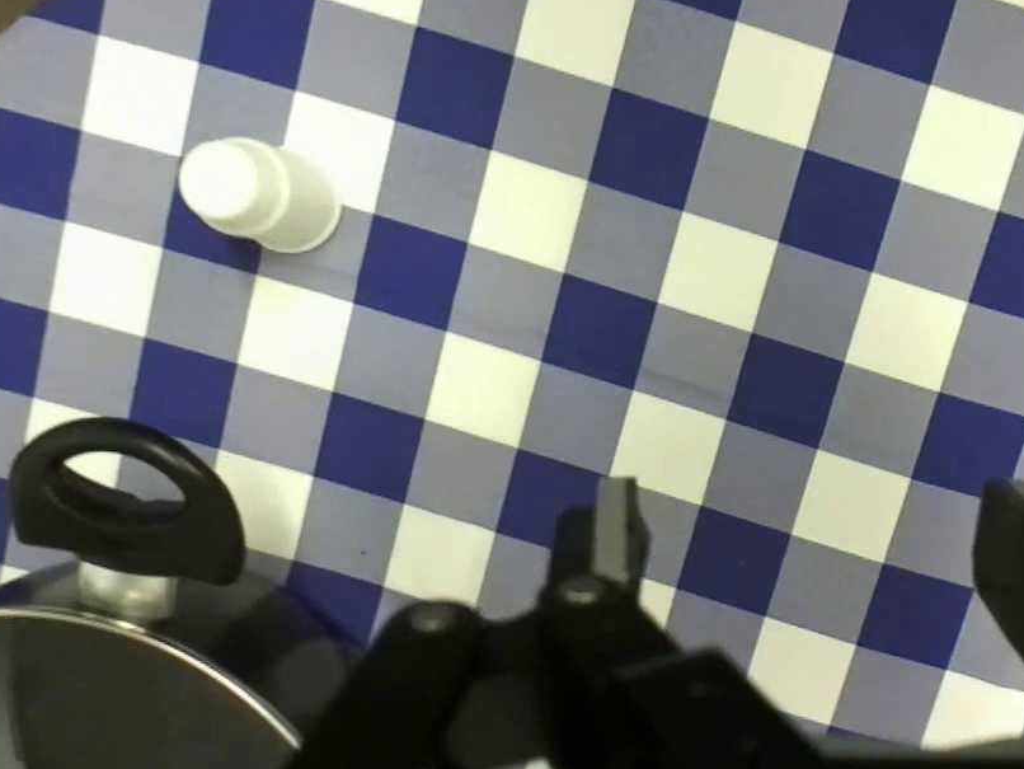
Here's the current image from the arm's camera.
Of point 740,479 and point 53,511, point 740,479 is lower.
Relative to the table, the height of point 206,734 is 114 mm.
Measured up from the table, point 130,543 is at 115 mm.
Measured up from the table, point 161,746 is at 110 mm.
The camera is 426 mm above the table.
